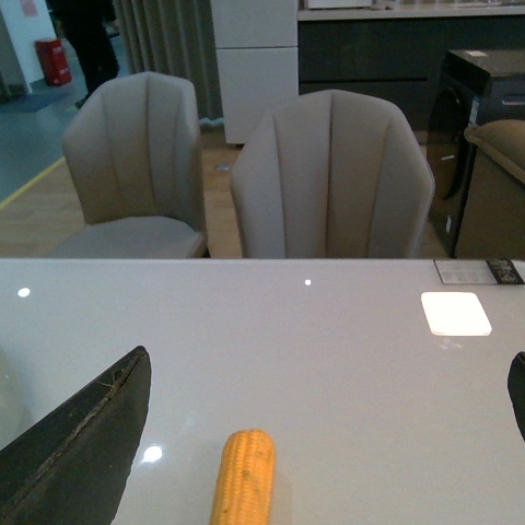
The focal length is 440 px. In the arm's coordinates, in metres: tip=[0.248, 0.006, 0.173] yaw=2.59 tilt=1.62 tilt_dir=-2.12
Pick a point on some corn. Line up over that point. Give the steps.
Corn: pixel (244, 477)
Spot straight below the gripper: below the picture
Offset right in the picture ≈ -0.058 m
Offset up in the picture ≈ 0.170 m
Picture right, in the arm's axes = (cos(yaw), sin(yaw)) = (cos(2.59), sin(2.59)) = (-0.852, 0.524)
Picture up, in the arm's axes = (-sin(yaw), cos(yaw)) = (-0.524, -0.852)
Move = offset right * picture right + offset up * picture up = -0.058 * (-0.852, 0.524) + 0.170 * (-0.524, -0.852) = (-0.040, -0.175) m
New position = tip + move = (0.248, 0.006) + (-0.040, -0.175) = (0.208, -0.169) m
Distance to move = sqrt((-0.040)^2 + (-0.175)^2) = 0.180 m
Already lined up (within 0.02 m)? 0.180 >= 0.02, so no
